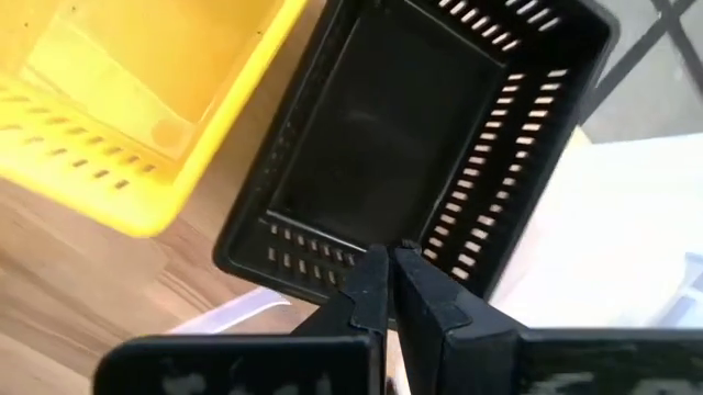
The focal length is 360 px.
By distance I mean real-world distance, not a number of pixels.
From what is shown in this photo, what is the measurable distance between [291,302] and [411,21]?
29.0cm

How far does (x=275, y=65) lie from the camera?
31.3 cm

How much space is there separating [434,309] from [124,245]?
1.056ft

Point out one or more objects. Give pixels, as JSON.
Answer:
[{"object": "black basket", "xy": [406, 165]}]

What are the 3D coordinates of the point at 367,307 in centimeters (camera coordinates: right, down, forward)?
(0.2, 2.0, 6.6)

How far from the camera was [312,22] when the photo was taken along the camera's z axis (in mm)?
317

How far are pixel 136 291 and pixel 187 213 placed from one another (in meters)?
0.083

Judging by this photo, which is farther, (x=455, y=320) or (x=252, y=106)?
(x=252, y=106)

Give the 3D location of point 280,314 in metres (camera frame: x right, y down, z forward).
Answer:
(-0.076, 0.116, 0.356)

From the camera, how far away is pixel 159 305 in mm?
322

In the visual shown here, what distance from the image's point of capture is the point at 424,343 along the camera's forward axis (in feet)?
0.238

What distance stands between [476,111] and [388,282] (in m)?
0.302

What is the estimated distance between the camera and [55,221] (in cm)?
28.8

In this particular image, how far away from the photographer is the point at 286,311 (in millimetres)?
357

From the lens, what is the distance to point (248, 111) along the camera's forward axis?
315mm

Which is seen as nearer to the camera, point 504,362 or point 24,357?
point 504,362

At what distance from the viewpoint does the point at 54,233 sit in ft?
0.949

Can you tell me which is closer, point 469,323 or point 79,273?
point 469,323
